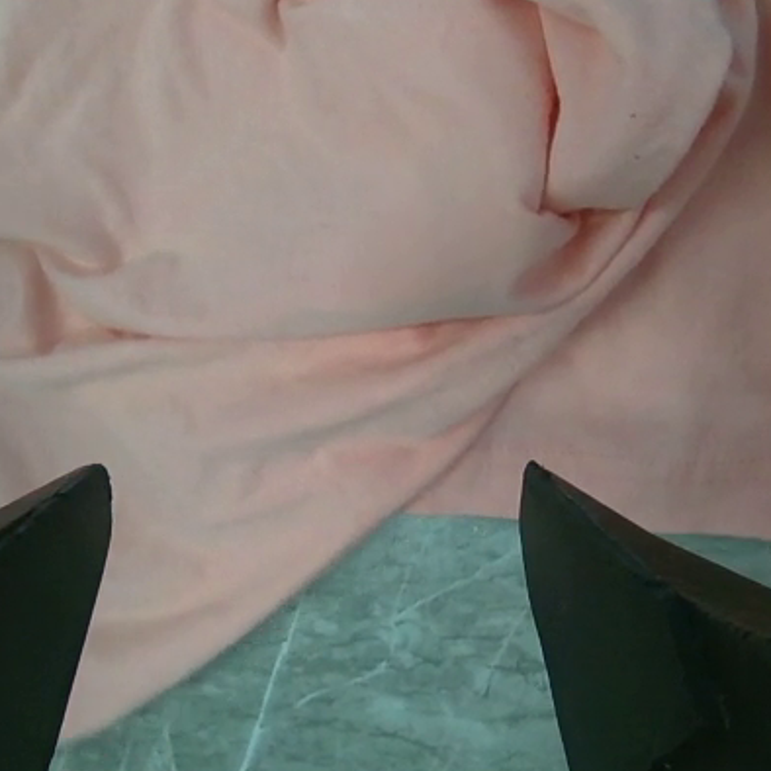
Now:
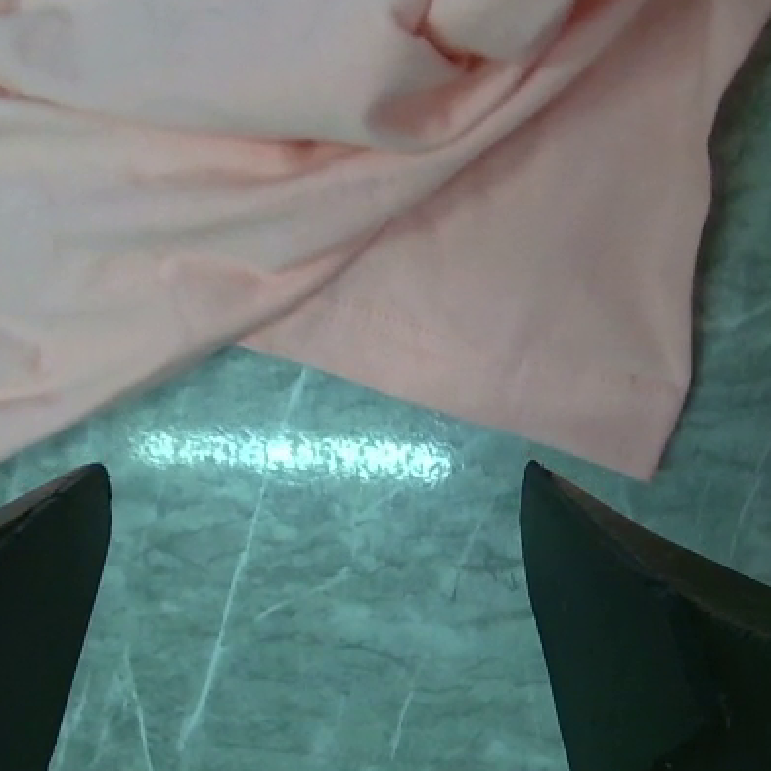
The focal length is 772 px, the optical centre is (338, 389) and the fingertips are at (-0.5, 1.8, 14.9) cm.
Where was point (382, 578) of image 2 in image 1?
[419, 673]
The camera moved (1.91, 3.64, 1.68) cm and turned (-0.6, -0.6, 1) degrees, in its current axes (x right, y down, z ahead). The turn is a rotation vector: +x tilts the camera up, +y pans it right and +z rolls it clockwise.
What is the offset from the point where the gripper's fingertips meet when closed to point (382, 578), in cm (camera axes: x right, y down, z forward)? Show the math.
In image 1: (419, 673)
Lens distortion: small
Without the rotation = (419, 673) rotated by (0.6, 0.6, -1) degrees = (432, 663)
Disparity in y = 663 - 578 = 85 px
Pixels from centre = 663 - 389 = 274 px
Depth = (focal length * move down - pixels from centre * move ahead) / disparity = (772 * 3.64 - 274 * 1.68) / 85 = (2810.08 - 460.32) / 85 = 2349.76 / 85 = 27.6 cm
Right of the camera = (x - centre x) * depth / focal length = (382 - 338) * 27.6 / 772 = 1.6 cm
Down from the camera = (y - centre y) * depth / focal length = (578 - 389) * 27.6 / 772 = 6.8 cm
Offset = (right, down, depth) - fingertips = (1.6, 6.8, 27.6) - (-0.5, 1.8, 14.9) = (2.1, 5.0, 12.7) cm
If I closed now, would that point be between the fingertips? no
